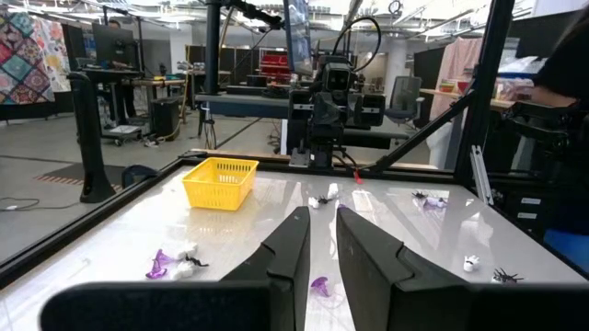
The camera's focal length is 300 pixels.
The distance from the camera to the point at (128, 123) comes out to 14.5 ft.
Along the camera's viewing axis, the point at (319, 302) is 1.1 ft out.
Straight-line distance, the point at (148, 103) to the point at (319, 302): 15.2 ft.
